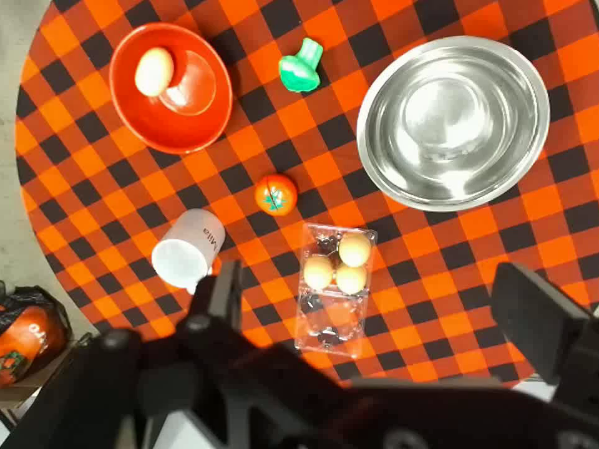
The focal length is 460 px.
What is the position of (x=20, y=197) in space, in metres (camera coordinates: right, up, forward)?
(-0.991, 0.097, 1.586)

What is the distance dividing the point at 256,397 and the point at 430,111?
0.545 meters

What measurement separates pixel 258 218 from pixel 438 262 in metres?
0.272

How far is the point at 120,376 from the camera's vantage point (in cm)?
9.4

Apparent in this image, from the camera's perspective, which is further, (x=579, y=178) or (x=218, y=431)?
(x=579, y=178)

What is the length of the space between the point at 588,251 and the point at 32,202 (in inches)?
33.29

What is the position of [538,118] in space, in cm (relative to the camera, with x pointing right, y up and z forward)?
(25.1, 11.2, 49.4)

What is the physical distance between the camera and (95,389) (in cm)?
9.0

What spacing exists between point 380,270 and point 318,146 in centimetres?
21.4

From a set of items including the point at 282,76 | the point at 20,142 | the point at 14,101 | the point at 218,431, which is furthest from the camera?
the point at 14,101

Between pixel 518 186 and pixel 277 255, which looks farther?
pixel 277 255

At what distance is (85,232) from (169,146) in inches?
10.80

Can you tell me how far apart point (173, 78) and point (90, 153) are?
0.190 m

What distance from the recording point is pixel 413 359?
0.770 m

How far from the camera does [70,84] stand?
2.080ft

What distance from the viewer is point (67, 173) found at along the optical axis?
27.88 inches

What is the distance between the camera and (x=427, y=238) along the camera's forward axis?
661mm

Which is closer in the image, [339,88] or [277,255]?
[339,88]

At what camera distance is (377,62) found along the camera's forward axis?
56.3 cm

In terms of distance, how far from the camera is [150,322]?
0.836 metres

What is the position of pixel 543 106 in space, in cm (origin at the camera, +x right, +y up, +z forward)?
(25.1, 12.2, 48.5)

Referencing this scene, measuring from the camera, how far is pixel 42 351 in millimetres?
1688

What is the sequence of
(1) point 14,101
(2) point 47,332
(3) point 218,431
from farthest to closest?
(2) point 47,332, (1) point 14,101, (3) point 218,431
